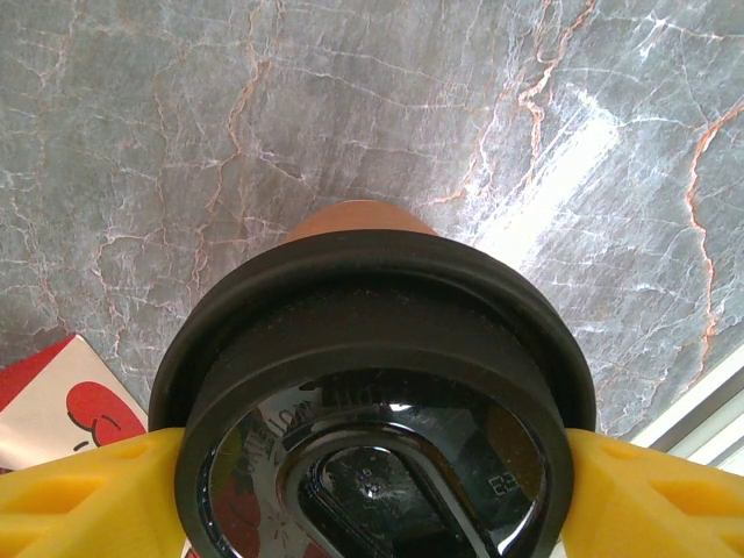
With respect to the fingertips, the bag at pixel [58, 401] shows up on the left side of the frame.
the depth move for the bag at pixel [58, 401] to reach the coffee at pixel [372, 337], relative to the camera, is closer
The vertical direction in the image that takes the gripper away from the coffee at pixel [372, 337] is down.
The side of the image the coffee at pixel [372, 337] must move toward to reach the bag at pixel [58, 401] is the left.
